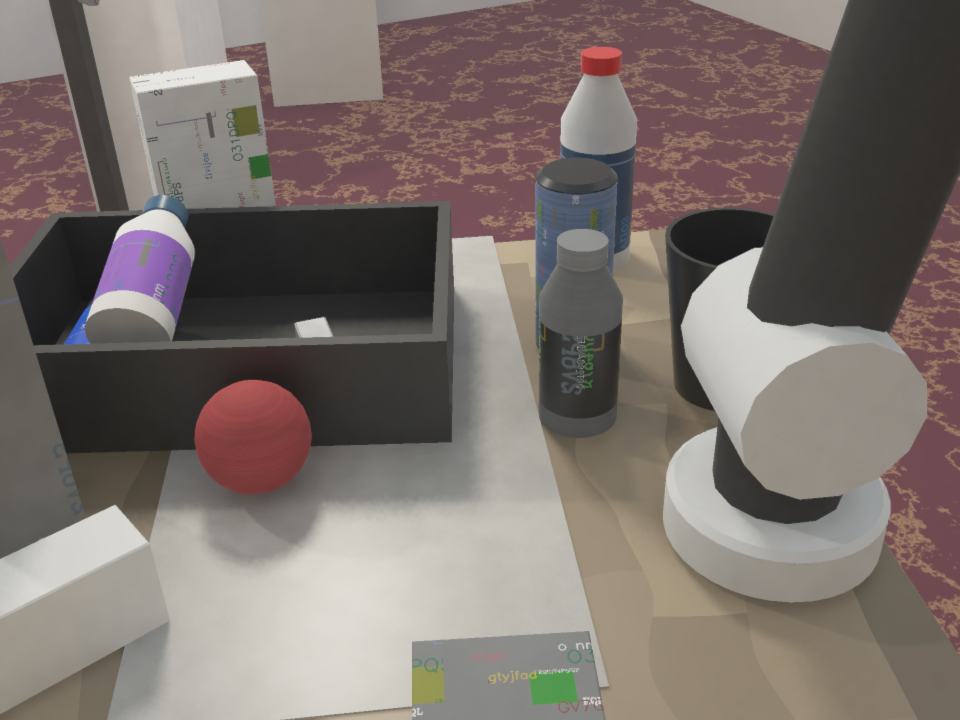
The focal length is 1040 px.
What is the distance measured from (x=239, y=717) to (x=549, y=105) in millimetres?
2882

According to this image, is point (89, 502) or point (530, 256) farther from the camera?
point (530, 256)

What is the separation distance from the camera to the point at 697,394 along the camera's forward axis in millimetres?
678

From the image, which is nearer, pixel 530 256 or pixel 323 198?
pixel 530 256

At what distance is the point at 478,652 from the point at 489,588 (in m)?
0.124

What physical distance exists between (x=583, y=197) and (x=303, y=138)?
247.5cm

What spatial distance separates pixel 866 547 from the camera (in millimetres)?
526

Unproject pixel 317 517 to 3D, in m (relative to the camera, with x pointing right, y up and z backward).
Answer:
(-0.093, -0.091, -0.600)

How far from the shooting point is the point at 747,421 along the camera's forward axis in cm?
47.7

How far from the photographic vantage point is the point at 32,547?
19.90 inches

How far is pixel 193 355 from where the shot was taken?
2.032ft

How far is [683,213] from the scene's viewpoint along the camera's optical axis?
8.256 ft

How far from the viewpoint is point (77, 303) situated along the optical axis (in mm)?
808

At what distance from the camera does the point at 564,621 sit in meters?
0.529

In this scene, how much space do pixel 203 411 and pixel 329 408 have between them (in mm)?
79

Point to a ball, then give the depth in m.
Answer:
(252,437), 0.578 m

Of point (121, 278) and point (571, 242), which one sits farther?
point (121, 278)

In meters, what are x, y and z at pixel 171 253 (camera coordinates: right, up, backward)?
(-0.199, 0.069, -0.675)
